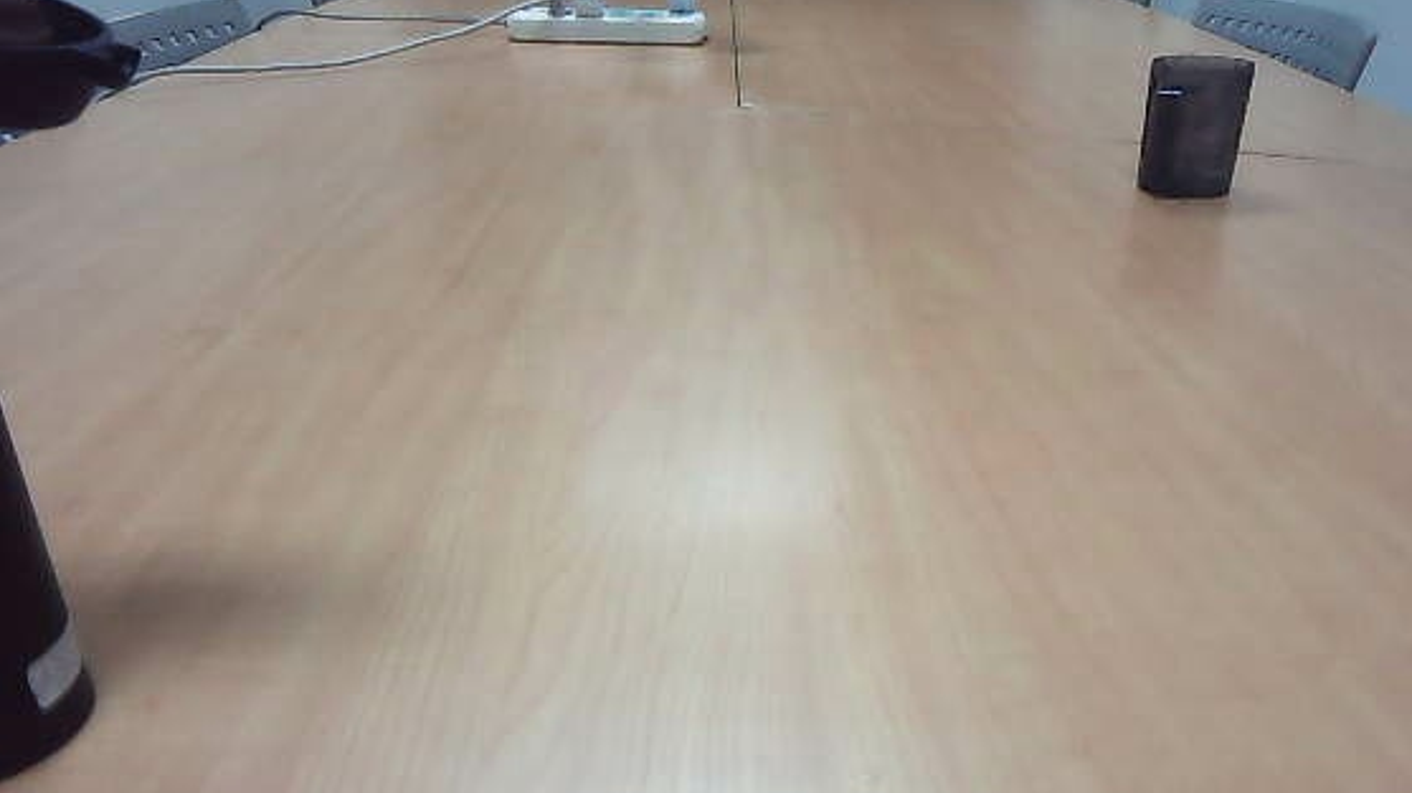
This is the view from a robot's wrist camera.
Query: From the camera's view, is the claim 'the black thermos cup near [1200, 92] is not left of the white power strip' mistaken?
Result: no
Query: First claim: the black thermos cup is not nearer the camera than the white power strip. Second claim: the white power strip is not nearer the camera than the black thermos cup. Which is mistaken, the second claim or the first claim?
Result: the first claim
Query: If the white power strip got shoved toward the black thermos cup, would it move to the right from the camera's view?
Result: yes
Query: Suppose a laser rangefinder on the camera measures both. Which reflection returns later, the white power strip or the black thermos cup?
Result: the white power strip
